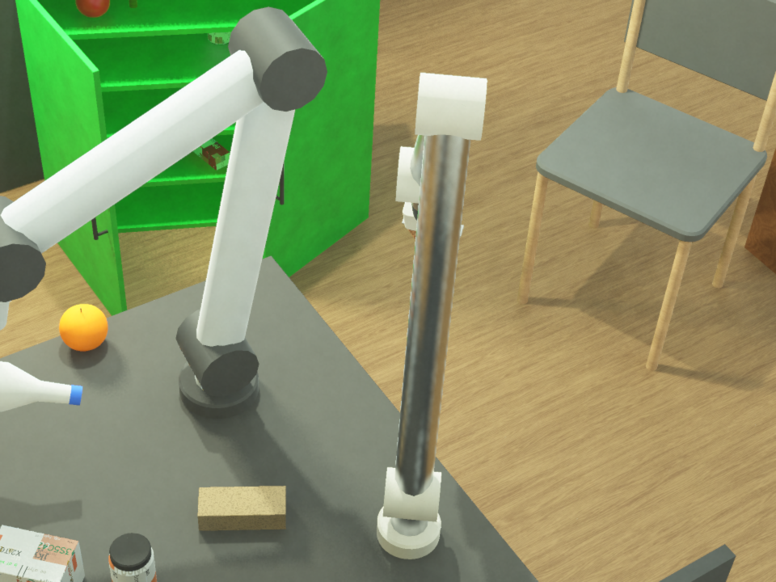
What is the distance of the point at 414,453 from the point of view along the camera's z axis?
1995mm

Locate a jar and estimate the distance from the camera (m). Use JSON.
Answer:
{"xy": [132, 559], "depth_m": 1.962}

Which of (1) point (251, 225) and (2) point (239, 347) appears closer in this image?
(1) point (251, 225)

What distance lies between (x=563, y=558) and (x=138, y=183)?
4.874ft

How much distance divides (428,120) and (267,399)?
82.0cm

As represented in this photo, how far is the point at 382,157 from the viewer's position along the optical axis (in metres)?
3.946

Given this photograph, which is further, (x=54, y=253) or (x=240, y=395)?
(x=54, y=253)

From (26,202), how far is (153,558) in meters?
0.548

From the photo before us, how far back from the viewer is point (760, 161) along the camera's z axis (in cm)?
327.1

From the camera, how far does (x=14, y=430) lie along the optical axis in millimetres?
2263

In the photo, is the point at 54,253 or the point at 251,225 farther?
the point at 54,253

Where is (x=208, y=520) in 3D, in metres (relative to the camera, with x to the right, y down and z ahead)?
(-0.281, 0.358, 2.118)

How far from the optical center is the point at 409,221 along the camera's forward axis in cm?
204.5

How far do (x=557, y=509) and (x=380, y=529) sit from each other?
1034mm

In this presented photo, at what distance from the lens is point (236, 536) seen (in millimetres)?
2133

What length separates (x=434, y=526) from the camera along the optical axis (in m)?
2.123

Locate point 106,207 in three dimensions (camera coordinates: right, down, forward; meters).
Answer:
(-0.396, -0.118, 1.907)

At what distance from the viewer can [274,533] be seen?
84.25 inches
